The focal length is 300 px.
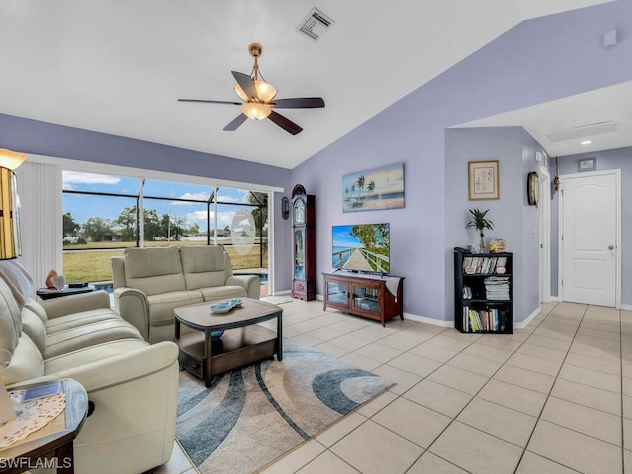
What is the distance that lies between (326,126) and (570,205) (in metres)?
4.18

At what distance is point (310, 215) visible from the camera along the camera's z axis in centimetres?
545

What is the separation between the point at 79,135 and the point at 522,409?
531cm

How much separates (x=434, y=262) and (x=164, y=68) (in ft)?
12.3

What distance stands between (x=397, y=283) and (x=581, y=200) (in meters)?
3.52

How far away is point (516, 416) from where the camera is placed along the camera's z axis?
195 centimetres

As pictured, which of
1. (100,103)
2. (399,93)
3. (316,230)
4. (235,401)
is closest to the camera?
(235,401)

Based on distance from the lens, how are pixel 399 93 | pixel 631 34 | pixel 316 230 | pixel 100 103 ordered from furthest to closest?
1. pixel 316 230
2. pixel 399 93
3. pixel 100 103
4. pixel 631 34

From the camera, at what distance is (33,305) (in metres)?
2.33

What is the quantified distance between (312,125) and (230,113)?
4.05 ft

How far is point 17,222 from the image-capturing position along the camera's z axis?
37.1 inches

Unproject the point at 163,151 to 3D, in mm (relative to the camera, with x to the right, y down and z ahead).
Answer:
(-2266, -1273, 4416)

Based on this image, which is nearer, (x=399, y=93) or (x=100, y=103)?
(x=100, y=103)

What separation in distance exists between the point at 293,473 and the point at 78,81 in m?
3.86

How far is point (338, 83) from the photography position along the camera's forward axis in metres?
3.60

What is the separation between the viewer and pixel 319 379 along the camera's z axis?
7.97ft

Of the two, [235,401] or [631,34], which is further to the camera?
[631,34]

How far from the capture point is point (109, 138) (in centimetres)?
396

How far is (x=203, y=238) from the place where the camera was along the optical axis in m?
5.11

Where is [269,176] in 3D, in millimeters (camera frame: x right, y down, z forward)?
(-896, -1161, 5685)

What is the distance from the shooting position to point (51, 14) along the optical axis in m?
2.28

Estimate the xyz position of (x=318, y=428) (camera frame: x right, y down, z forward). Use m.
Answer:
(0.02, 1.17, 1.83)

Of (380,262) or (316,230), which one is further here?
(316,230)
